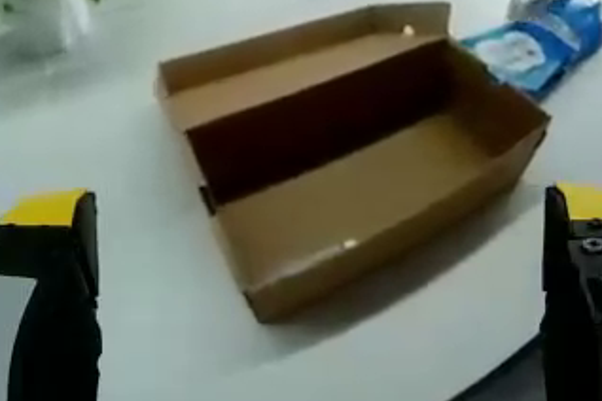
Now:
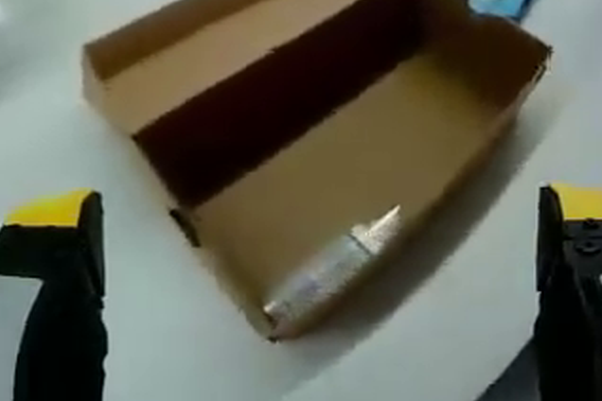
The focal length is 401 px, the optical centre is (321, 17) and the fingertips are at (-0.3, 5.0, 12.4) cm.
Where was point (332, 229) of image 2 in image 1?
[329, 239]
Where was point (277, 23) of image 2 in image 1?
[322, 68]
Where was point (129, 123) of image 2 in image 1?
[186, 123]
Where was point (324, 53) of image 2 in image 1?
[356, 97]
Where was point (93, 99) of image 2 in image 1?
[158, 104]
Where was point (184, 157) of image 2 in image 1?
[224, 160]
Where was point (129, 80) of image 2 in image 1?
[192, 94]
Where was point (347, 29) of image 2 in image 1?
[381, 80]
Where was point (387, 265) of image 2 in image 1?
[369, 278]
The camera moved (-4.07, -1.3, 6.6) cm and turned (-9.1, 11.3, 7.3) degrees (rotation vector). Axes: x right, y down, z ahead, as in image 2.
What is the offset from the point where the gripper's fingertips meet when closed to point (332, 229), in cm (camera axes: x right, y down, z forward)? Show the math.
Match in image 1: (329, 239)
Lens distortion: too large to triangulate
Estimated depth ≈ 26.8 cm
Right of the camera ≈ 0.8 cm
Down from the camera ≈ 15.8 cm
Offset = (right, down, depth) - fingertips = (0.8, 15.8, 26.8) - (-0.3, 5.0, 12.4) = (1.1, 10.8, 14.4) cm
Is that point where the fingertips would close? no
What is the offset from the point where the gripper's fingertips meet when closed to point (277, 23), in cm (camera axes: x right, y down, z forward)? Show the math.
Match in image 1: (322, 68)
Lens distortion: small
With the camera's turn undone = (322, 68) rotated by (9.1, -11.3, -7.3) degrees = (245, 9)
Parallax in x = 245 - 277 = -32 px
Pixels from centre = 245 - 321 = -76 px
Depth = (focal length · move right - pixels from centre · move ahead) / parallax = (401 · (-4.07) - (-76) · 6.6) / (-32) = (-1632.07 - (-501.6)) / (-32) = -1130.47 / (-32) = 35.3 cm
Right of the camera = (x - centre x) · depth / focal length = (277 - 321) · 35.3 / 401 = -3.9 cm
Down from the camera = (y - centre y) · depth / focal length = (23 - 17) · 35.3 / 401 = 0.5 cm
Offset = (right, down, depth) - fingertips = (-3.9, 0.5, 35.3) - (-0.3, 5.0, 12.4) = (-3.6, -4.5, 22.9) cm
Is that point where the fingertips would close? no
